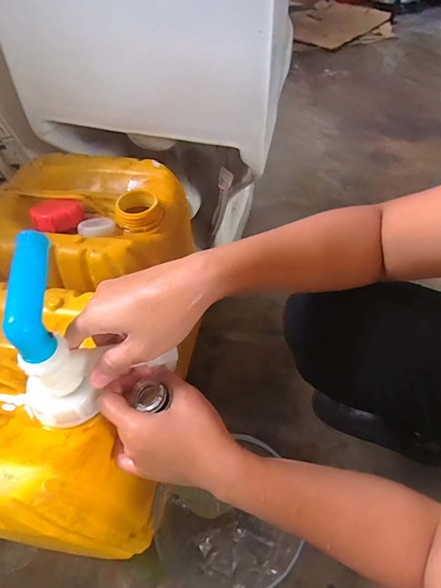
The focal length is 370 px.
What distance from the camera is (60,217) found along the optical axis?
1.534 feet

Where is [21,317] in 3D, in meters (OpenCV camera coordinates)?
(-0.139, 0.016, 0.261)

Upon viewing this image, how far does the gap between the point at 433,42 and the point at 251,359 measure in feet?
7.127

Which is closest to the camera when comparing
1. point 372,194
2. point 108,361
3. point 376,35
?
point 108,361

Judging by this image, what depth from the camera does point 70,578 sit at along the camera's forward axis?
562mm

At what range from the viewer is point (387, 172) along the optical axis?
1188mm

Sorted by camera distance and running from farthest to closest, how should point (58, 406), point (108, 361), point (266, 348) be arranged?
point (266, 348)
point (58, 406)
point (108, 361)

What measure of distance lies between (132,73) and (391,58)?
194.5 cm

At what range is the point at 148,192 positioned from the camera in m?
0.505

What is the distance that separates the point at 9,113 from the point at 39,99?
0.488 ft

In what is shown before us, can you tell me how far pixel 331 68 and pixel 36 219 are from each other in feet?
5.838

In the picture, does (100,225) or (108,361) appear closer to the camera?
(108,361)

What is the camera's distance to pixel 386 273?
354 mm

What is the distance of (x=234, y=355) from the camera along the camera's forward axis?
79.2 centimetres

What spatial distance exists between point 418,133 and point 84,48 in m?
1.331

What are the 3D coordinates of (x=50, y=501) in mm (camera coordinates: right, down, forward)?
(-131, 160, 289)

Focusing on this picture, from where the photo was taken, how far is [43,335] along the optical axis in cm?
27.1

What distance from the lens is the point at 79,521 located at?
1.040ft

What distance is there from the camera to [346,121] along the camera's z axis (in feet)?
4.785

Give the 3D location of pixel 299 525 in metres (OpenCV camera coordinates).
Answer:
(0.063, 0.184, 0.298)

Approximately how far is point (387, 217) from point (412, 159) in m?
1.100

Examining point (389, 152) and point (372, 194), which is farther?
point (389, 152)
